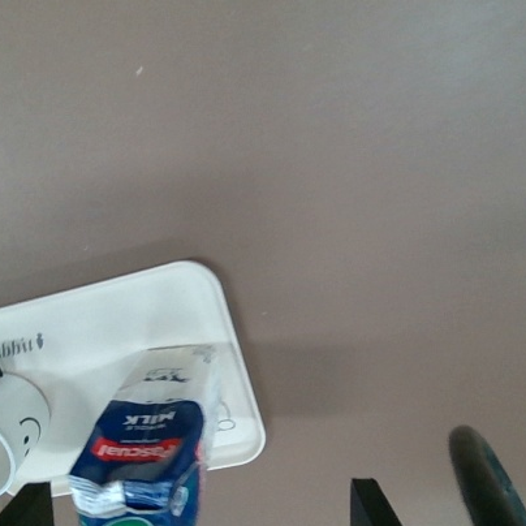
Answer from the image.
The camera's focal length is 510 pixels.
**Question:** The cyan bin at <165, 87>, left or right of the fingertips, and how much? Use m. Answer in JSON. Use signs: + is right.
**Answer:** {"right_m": null}

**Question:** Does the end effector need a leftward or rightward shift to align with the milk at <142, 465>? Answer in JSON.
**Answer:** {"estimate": "left"}

